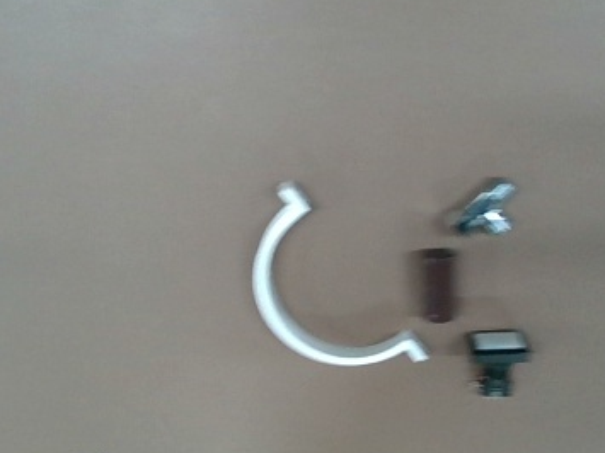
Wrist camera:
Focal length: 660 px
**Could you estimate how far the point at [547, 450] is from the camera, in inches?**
24.7 in from the camera.

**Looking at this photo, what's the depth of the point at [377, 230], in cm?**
Looks like 58.3 cm.

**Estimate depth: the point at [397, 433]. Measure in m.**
0.635 m from the camera.

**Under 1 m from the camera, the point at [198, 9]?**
yep

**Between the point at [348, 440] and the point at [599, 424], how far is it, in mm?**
Around 245 mm.

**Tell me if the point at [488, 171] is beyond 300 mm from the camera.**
yep

